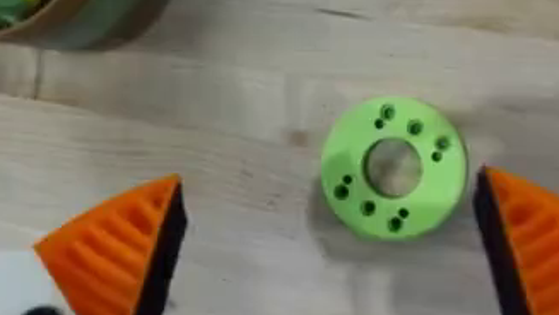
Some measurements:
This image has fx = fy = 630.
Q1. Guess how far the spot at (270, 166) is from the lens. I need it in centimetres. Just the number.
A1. 42.1

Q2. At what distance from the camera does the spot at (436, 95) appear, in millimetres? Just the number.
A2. 393

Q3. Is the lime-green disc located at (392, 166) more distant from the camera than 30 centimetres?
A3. yes

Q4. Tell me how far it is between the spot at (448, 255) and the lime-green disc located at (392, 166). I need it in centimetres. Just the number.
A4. 6.7

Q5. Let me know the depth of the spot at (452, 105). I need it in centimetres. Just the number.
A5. 39.1

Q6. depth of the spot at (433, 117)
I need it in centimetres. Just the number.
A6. 37.5

